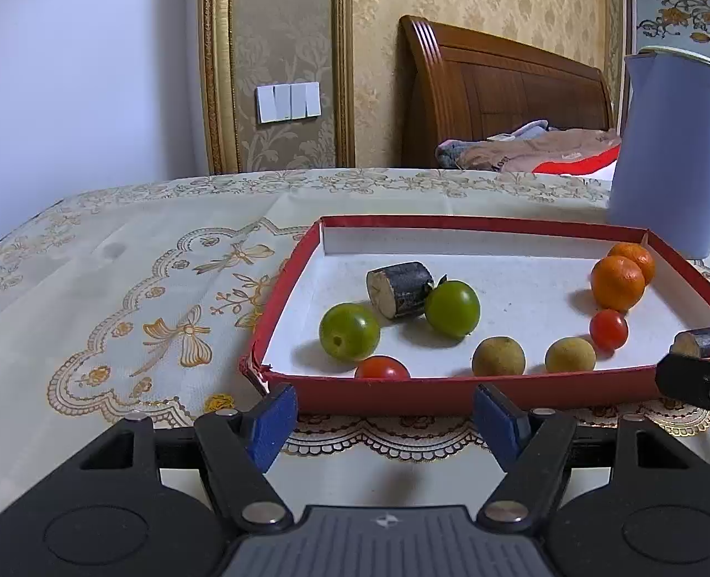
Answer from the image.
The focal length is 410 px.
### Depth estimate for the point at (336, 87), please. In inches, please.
Approx. 39.7 in.

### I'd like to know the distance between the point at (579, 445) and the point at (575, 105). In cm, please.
Approx. 223.8 cm.

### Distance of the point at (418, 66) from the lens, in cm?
Approx. 111.7 cm.

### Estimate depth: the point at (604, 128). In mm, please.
Approx. 2068 mm.

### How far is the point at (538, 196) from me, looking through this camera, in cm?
Approx. 52.5 cm.

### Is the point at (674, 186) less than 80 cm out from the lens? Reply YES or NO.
YES.

